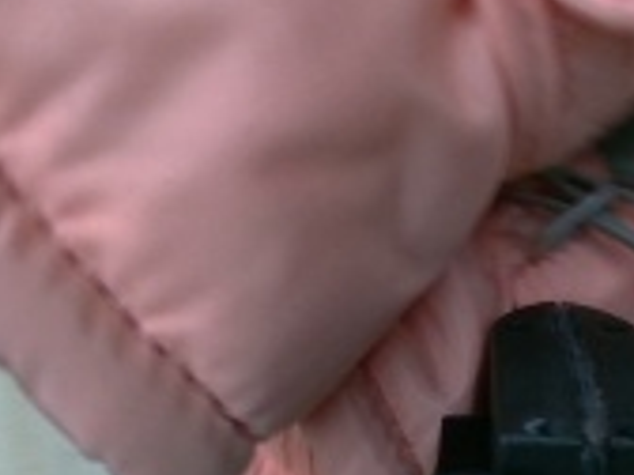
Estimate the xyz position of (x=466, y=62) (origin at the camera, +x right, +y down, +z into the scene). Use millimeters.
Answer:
(16, -19, 90)

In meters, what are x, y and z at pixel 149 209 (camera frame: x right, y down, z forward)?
(-0.016, -0.003, 0.085)

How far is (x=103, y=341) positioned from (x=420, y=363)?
35 millimetres

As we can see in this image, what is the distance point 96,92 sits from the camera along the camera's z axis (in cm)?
8.5

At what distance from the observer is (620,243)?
0.334 feet

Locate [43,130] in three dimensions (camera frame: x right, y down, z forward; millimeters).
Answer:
(-25, -10, 86)

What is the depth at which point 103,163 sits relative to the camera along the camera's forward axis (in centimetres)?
8.5

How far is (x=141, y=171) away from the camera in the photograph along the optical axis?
0.085 m

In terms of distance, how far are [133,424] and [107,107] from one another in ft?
0.102

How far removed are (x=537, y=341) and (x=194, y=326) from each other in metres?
0.036

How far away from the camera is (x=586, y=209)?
0.338ft

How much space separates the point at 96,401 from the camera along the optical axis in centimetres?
8.5

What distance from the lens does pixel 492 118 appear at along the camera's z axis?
9.2 centimetres

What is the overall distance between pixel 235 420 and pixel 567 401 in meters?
0.036

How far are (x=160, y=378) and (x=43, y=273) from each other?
0.015m

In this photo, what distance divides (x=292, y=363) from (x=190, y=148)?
0.024 m

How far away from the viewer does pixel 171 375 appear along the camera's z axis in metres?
0.087

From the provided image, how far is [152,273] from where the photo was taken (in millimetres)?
85
